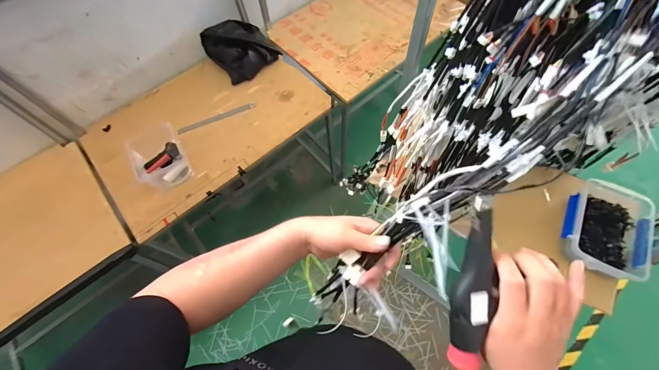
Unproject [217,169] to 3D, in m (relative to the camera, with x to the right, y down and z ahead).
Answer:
(-0.402, -0.056, 1.031)

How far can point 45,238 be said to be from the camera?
101.3 cm

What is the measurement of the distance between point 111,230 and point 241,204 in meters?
0.696

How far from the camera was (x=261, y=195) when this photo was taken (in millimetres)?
1770

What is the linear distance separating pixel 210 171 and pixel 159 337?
752 millimetres

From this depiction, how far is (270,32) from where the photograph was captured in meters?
1.358

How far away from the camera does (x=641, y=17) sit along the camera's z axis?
30.6 cm

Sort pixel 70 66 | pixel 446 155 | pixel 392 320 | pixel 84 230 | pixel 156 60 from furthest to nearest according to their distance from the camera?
pixel 392 320 → pixel 156 60 → pixel 84 230 → pixel 70 66 → pixel 446 155

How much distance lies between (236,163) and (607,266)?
113.4cm

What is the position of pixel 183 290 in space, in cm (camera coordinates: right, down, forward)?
(-19.0, 13.7, 37.2)

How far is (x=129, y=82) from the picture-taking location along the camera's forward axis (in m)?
1.166

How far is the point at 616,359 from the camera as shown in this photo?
1.371 meters

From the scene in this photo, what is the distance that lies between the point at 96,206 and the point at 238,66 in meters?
0.774

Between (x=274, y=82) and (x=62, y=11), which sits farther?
(x=274, y=82)

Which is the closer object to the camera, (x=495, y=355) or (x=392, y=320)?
(x=495, y=355)

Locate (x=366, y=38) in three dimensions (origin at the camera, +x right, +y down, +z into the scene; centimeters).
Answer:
(17.1, -67.1, 130.9)

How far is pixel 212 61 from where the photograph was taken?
4.045 feet

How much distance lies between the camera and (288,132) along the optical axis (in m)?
1.088

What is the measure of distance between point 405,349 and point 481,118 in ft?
3.963

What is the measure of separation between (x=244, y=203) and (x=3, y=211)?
3.137 feet

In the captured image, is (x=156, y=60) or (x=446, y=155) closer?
(x=446, y=155)

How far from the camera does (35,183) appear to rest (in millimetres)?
988

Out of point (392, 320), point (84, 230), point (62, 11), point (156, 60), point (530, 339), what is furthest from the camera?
point (392, 320)
